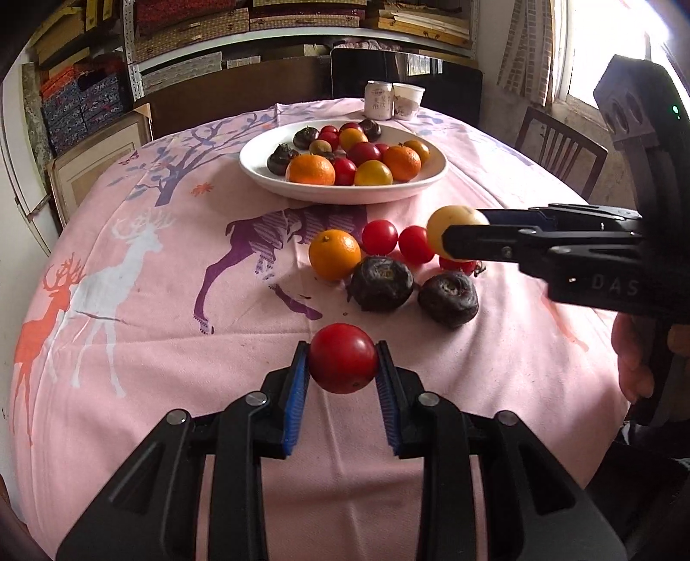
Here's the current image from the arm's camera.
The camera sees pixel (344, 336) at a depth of 10.7 cm.
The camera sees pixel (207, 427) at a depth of 6.6 cm.
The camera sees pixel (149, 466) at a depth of 4.2 cm.
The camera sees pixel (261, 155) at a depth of 31.0 cm.
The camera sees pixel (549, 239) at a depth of 8.2 cm.
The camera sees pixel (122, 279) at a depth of 19.1 cm.
